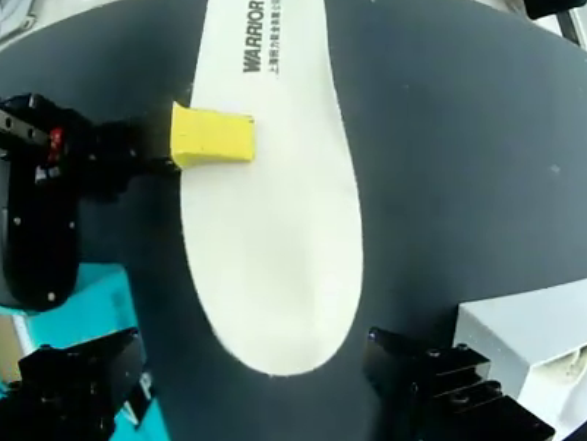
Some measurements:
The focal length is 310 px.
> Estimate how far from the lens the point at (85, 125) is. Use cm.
Approximately 11.7 cm.
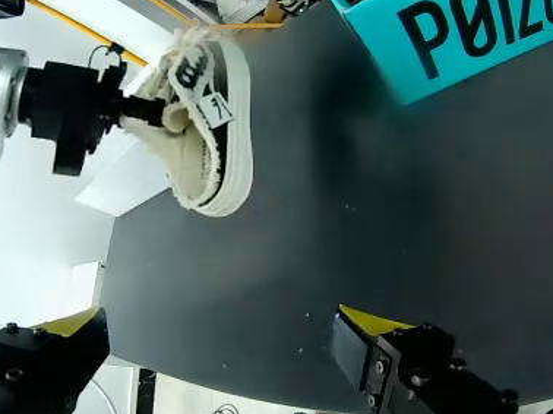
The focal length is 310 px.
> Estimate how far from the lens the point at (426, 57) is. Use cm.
Approximately 27.7 cm.
